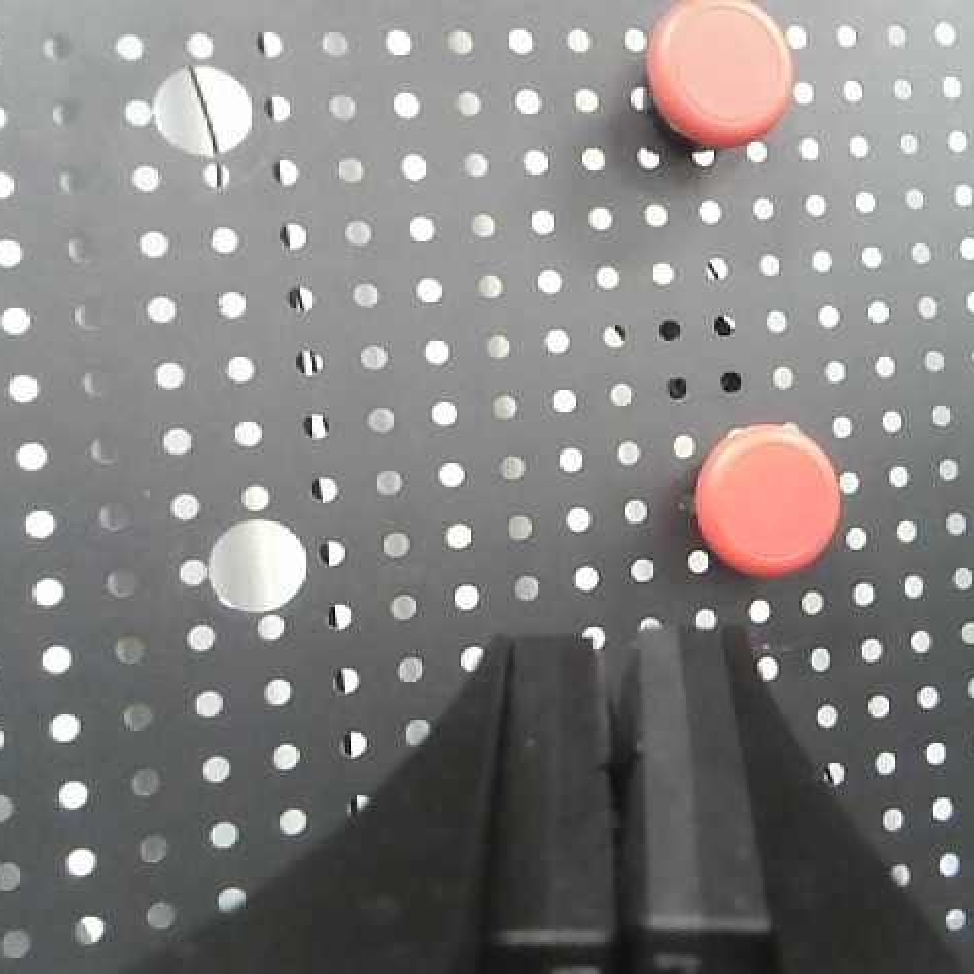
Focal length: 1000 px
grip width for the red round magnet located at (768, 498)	38 mm
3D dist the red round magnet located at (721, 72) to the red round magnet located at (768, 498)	108 mm
